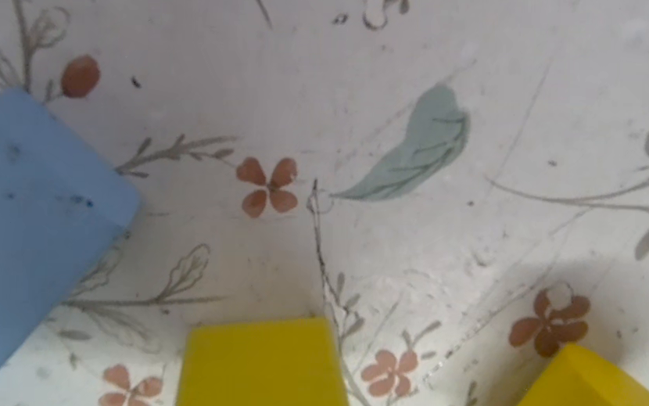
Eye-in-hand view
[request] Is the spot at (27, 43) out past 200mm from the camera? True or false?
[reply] False
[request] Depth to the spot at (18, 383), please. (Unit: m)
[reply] Roughly 0.111m from the viewpoint.
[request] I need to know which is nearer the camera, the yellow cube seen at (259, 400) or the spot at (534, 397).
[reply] The yellow cube seen at (259, 400) is closer.
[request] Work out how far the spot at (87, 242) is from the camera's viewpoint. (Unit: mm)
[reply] The camera is 85mm from the spot at (87, 242).
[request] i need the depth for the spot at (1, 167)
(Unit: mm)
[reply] 79mm.
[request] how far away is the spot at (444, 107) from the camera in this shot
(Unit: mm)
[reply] Approximately 99mm.
